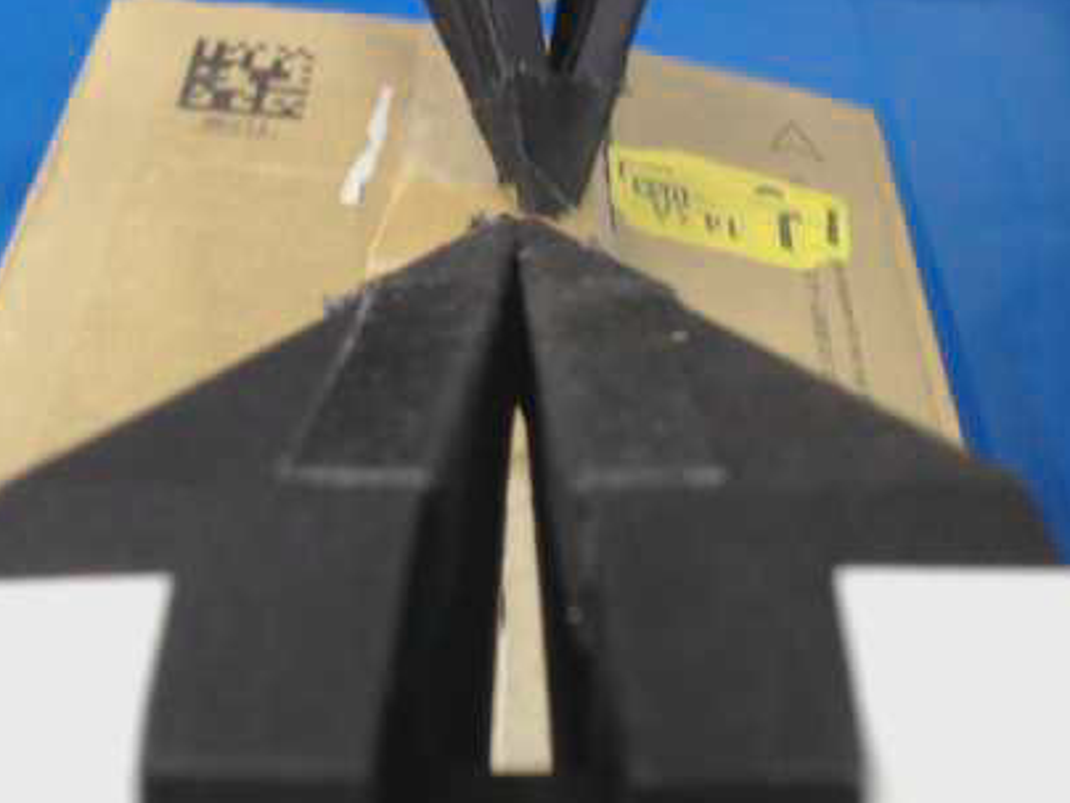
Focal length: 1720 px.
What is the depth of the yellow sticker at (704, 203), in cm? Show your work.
Real size ≈ 6.0 cm
Opposite edges: (611, 180), (850, 239)
Size in the image = √((850 − 611)² + (239 − 180)²) = 246 px
Depth = focal length × real size / size in the image = 1720 × 6.0 / 246 = 42.0 cm
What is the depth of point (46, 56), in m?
0.596
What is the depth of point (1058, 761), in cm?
7.8
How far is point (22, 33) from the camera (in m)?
0.604
